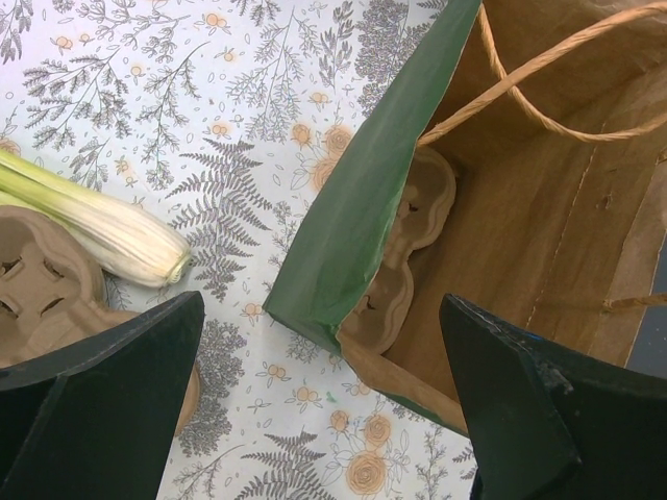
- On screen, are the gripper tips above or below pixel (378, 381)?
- above
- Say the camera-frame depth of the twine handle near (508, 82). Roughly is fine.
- 5 inches
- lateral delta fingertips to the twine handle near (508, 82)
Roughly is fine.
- right 2 inches
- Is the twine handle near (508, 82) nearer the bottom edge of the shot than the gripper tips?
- no
